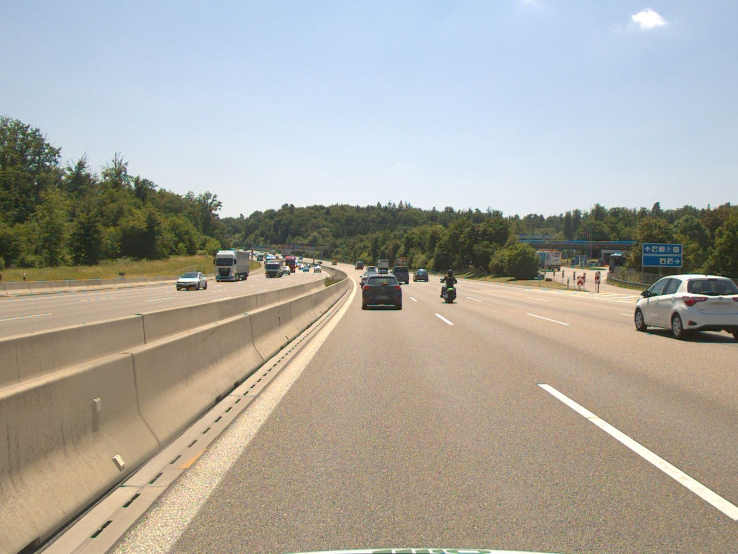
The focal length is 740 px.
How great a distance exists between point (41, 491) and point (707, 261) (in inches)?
2590

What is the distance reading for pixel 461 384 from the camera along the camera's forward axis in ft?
33.6

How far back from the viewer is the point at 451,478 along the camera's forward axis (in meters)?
5.57

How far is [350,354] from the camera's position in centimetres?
1383

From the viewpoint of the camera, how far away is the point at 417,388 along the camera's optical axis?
9.90m

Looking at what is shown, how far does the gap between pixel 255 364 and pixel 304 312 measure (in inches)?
382

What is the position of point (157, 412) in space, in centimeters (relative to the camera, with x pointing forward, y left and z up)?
(672, 188, -116)

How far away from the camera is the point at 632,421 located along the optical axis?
7592mm

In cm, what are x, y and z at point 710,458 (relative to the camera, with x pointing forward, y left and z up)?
(618, -287, -145)

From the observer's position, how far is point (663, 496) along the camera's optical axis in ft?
16.8

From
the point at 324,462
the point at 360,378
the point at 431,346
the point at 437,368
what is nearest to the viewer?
the point at 324,462

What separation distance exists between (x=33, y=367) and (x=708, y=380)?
8.93 m

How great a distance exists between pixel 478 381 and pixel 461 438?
3870mm

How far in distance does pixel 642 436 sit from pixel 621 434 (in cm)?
21

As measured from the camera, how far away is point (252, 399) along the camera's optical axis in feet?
29.8

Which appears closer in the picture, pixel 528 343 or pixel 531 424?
pixel 531 424

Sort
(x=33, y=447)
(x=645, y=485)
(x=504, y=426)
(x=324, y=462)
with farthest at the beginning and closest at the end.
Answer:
(x=504, y=426) → (x=324, y=462) → (x=645, y=485) → (x=33, y=447)

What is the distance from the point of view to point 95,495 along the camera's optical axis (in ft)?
16.0

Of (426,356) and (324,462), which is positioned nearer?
(324,462)

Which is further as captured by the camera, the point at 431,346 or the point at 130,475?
the point at 431,346

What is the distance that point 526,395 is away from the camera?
937 cm

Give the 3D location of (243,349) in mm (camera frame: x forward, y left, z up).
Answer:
(11360, 1900, -1042)

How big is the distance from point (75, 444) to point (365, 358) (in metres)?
8.62
